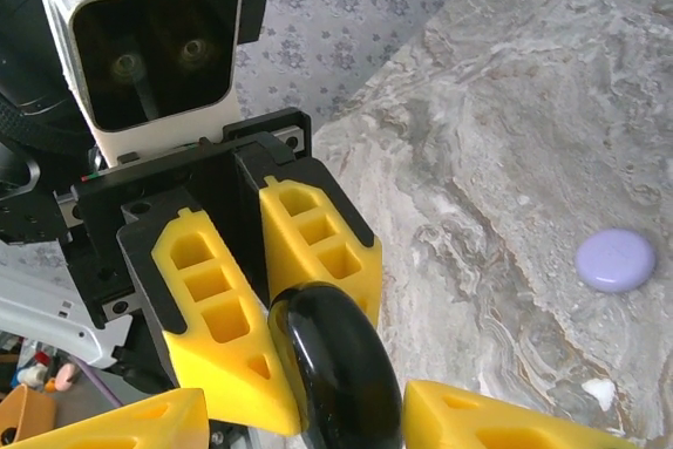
How much do I need to move up or down, in my own frame, to center the gripper on the case @ [340, 389]? Tell me briefly.
0.1 centimeters up in the wrist view.

For the next grasp on the small lilac disc @ [613, 262], shift left or shift right? Tell me briefly.
Right for the small lilac disc @ [613, 262].

Distance from the jaw tips to the white fleck @ [597, 392] along the approach axis? Tell me briefly.
16.7 centimeters forward.

